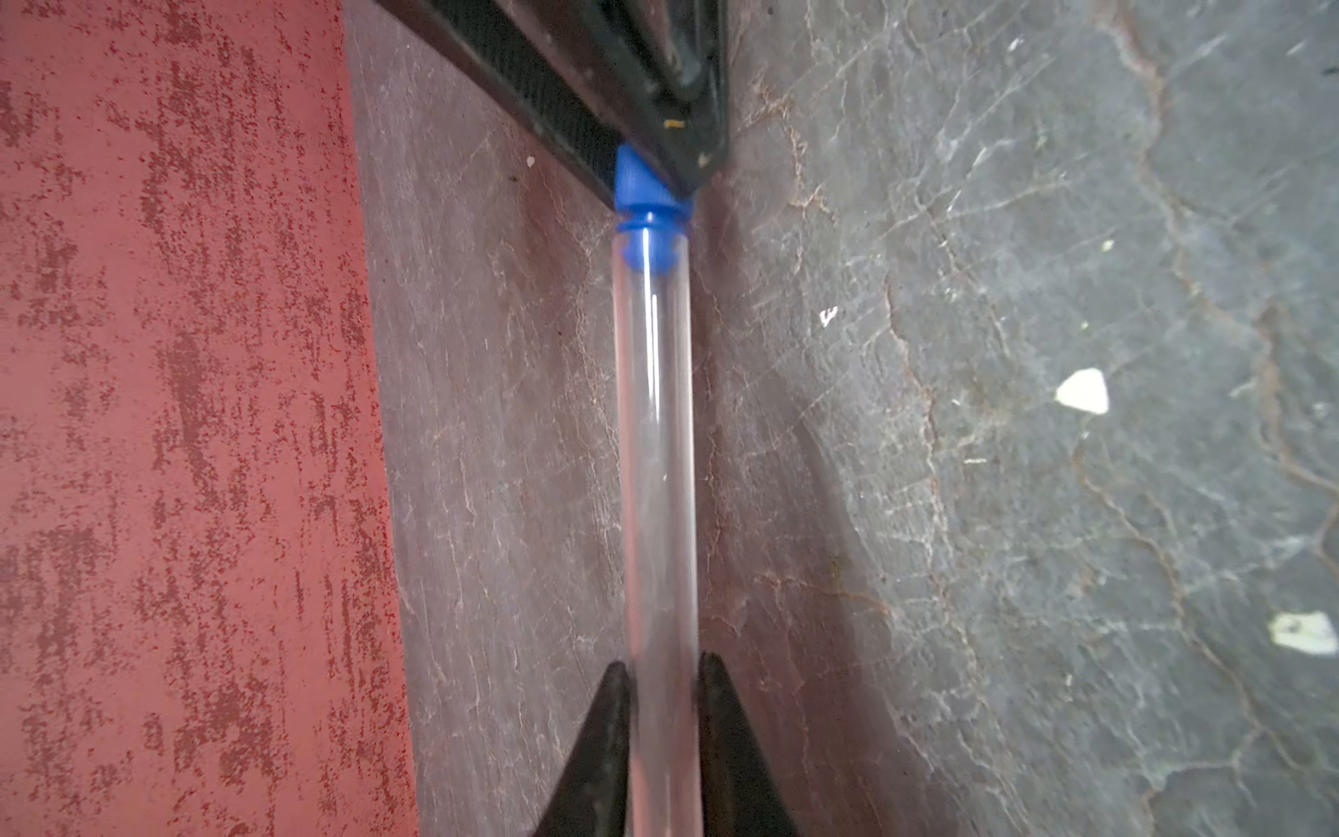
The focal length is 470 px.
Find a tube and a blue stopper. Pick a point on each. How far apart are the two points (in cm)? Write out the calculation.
Tube: pixel (653, 350), depth ≈ 8.9 cm
Blue stopper: pixel (653, 213), depth ≈ 8.9 cm
Gap in the image plane ≈ 2.4 cm
Depth gap = 8.9 − 8.9 = 0.0 cm
Straight-line distance = √(gap in the image plane² + depth gap²) = √(2.4² + 0.0²) = 2.4 cm
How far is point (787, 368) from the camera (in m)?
0.15
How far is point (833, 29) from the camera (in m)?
0.13
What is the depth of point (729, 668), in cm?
16.5
